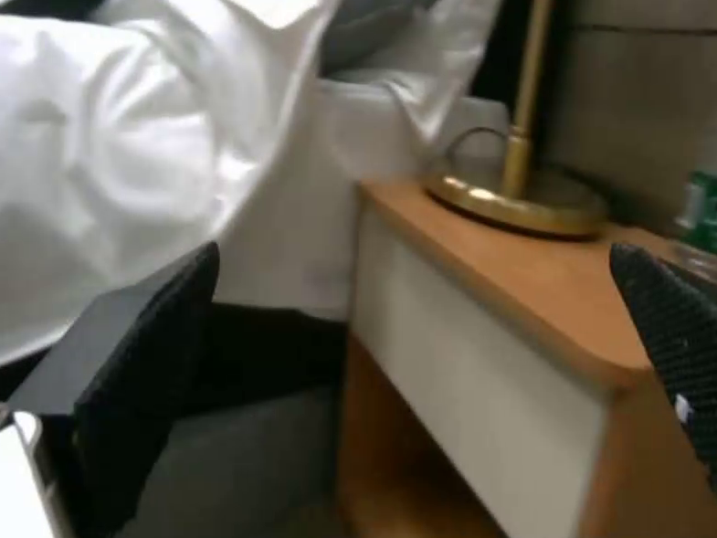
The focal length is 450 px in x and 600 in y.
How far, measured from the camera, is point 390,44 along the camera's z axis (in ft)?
1.92

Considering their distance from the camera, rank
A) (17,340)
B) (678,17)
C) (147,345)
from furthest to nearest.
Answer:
(678,17)
(17,340)
(147,345)

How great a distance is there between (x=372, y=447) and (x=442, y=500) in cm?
13.8

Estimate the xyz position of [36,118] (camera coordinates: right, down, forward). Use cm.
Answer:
(-27.4, -9.7, 38.5)

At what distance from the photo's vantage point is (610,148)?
61.5 centimetres

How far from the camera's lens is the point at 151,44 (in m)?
0.44

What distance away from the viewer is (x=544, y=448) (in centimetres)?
35.8

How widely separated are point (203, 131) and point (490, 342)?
0.31 metres

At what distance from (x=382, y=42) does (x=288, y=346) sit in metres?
0.34

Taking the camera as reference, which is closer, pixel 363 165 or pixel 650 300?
pixel 650 300

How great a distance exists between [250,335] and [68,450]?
1.771ft

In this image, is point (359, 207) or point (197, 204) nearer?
point (197, 204)

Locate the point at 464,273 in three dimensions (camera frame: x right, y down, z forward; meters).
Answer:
(0.097, 0.003, 0.402)

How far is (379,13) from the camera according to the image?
53.6 cm

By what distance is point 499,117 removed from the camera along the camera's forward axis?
645mm

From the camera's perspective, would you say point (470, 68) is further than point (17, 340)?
Yes

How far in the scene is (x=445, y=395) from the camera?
0.47 meters

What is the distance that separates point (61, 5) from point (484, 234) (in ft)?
1.52

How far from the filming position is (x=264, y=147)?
402mm

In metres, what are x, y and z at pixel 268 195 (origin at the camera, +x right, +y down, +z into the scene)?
(-0.103, -0.064, 0.515)

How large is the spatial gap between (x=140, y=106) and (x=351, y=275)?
301 millimetres

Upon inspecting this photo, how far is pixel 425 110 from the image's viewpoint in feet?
1.89

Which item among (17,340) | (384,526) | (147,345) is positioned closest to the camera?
(147,345)
